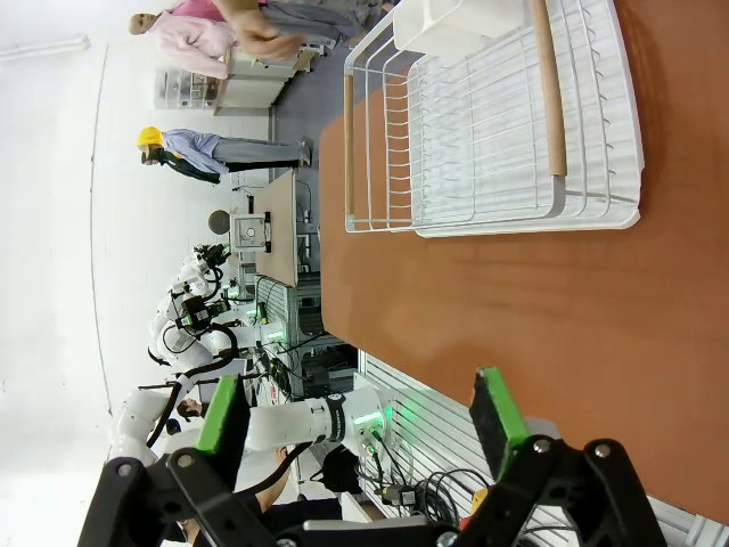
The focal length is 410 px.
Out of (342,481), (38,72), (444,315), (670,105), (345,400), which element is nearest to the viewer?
(670,105)

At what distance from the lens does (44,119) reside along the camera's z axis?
2799mm

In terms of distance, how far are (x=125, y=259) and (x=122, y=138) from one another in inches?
44.54

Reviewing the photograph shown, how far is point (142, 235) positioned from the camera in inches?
131.85

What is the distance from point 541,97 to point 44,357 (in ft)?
13.391

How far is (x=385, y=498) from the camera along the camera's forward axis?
1002 mm

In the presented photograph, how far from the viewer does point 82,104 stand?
2.978m

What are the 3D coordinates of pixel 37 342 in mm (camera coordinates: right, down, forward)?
(-2973, 551, 2864)

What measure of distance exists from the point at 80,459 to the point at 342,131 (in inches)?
154.10

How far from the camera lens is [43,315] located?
290.4 centimetres

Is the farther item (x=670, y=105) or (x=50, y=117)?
(x=50, y=117)

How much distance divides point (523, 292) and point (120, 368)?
3776mm

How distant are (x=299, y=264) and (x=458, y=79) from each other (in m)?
1.807

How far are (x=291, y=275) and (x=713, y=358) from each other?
1951mm

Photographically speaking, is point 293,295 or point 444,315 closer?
point 444,315

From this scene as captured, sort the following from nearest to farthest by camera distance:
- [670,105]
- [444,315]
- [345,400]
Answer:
1. [670,105]
2. [444,315]
3. [345,400]

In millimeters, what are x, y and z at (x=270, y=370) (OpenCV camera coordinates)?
(-511, 481, 2151)

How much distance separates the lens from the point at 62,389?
297.3 cm

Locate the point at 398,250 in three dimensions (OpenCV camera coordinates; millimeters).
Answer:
(64, -61, 800)

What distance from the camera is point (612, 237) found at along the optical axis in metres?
0.378

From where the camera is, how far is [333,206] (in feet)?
3.610

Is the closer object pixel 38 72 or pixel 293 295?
pixel 293 295

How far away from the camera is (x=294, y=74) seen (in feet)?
12.234
